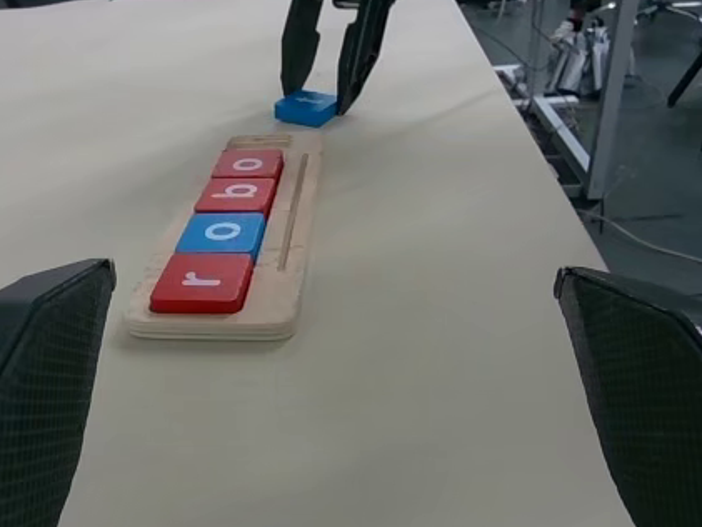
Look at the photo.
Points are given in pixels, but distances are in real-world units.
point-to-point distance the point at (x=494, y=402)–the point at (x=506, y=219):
4.3 inches.
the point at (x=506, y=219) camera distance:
10.9 inches.
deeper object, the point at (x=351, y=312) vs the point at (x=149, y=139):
The point at (x=149, y=139).
